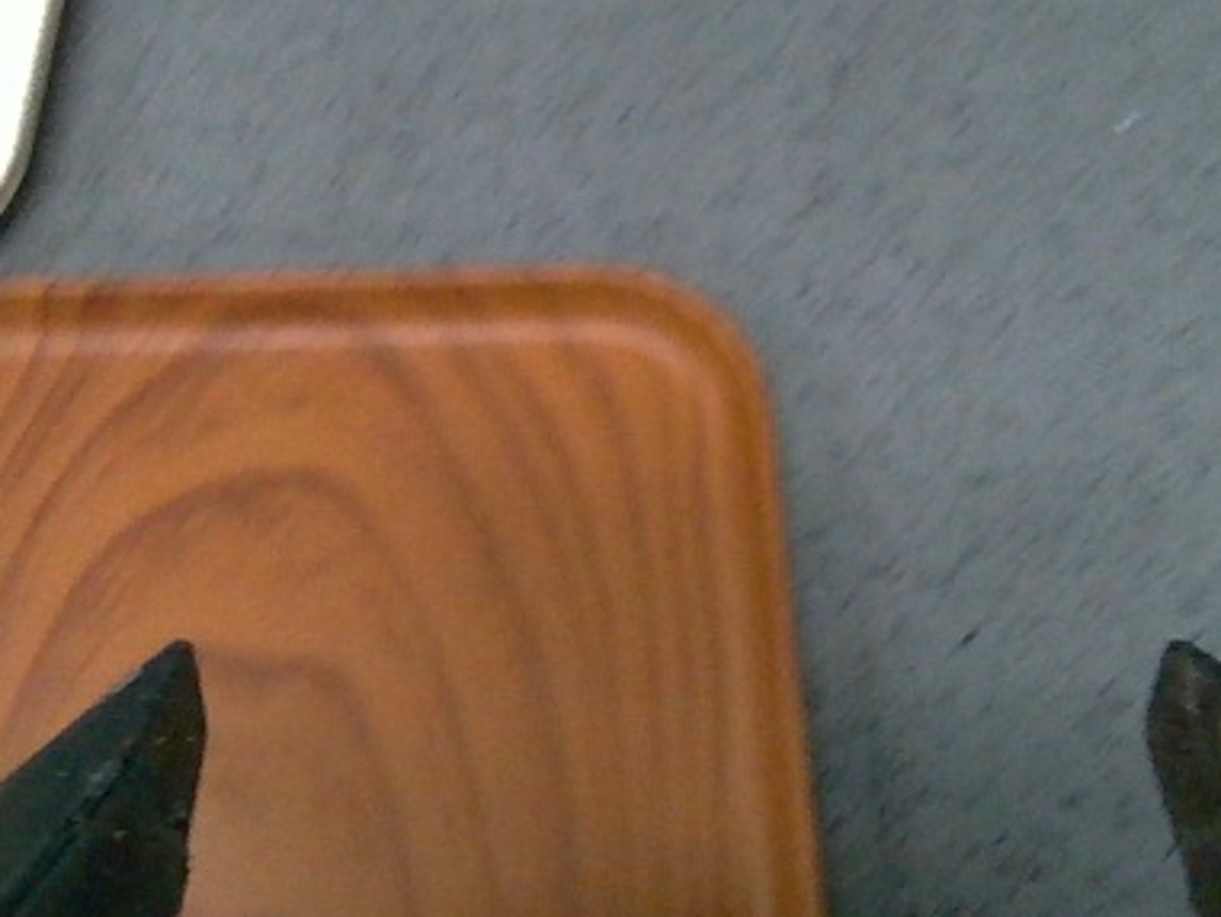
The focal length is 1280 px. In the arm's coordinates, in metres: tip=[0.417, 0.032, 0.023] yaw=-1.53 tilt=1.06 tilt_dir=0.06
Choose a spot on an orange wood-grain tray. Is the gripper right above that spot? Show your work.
Orange wood-grain tray: at (165, 537)
Going straight down, the gripper lands at: (614, 912)
Error right in the picture ≈ -0.082 m
Error up in the picture ≈ 0.063 m
Picture right, in the arm's axes = (cos(yaw), sin(yaw)) = (cos(-1.53), sin(-1.53)) = (0.041, -0.999)
Picture up, in the arm's axes = (-sin(yaw), cos(yaw)) = (0.999, 0.041)
Move = error right * picture right + error up * picture up = -0.082 * (0.041, -0.999) + 0.063 * (0.999, 0.041) = (0.060, 0.085) m
New position = tip + move = (0.417, 0.032) + (0.060, 0.085) = (0.477, 0.117) m
Distance to move = sqrt(0.060^2 + 0.085^2) = 0.104 m
Lined up (within 0.02 m)? 0.104 >= 0.02, so no
